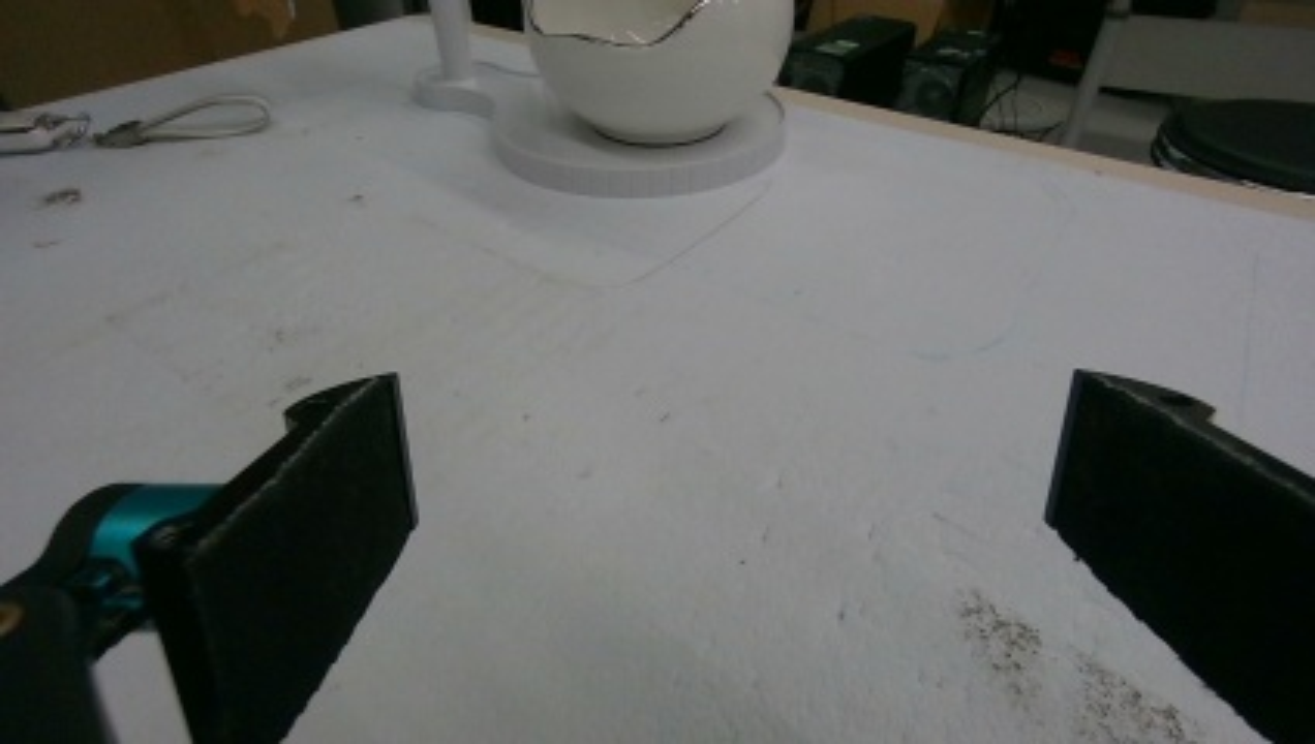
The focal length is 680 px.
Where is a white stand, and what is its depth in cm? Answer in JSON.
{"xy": [553, 150], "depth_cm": 35.0}
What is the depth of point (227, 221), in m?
0.324
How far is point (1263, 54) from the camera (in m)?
1.357
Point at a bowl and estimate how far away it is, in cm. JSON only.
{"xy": [655, 66], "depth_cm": 29.8}
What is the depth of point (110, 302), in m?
0.273
